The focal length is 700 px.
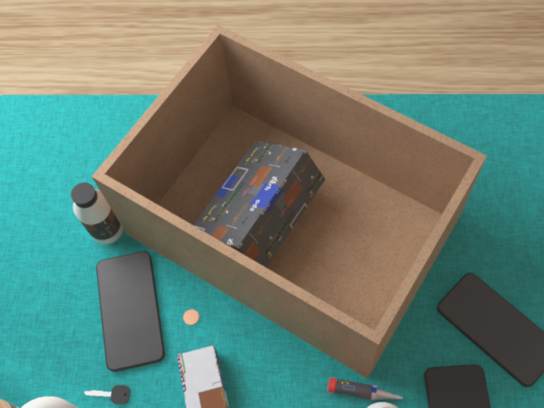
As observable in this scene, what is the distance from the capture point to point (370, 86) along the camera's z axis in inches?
70.85

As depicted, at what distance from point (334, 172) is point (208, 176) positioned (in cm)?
18.0

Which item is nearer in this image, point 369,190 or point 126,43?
point 369,190

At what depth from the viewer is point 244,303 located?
917mm

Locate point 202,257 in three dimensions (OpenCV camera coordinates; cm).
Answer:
(-8.2, 6.3, 83.8)

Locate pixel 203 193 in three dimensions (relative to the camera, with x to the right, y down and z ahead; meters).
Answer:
(-0.097, -0.015, 0.995)

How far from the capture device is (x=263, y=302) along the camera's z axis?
0.852m

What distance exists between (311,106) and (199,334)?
1.087 ft

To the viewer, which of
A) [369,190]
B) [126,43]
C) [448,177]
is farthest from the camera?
[126,43]

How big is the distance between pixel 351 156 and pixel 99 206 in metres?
0.346

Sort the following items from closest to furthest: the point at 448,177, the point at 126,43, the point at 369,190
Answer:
the point at 448,177
the point at 369,190
the point at 126,43

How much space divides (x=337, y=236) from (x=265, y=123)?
8.27 inches

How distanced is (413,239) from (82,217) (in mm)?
436

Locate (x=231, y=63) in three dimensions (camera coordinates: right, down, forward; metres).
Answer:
(-0.054, -0.190, 0.952)

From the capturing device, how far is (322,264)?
3.079 ft

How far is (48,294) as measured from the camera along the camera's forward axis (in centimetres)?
94.5

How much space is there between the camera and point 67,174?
1.024 m

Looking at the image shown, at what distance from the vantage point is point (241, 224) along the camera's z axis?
87.0cm

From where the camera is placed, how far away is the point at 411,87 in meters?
1.792

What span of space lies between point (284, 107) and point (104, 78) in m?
1.018

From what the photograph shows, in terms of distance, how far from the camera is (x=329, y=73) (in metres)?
1.824
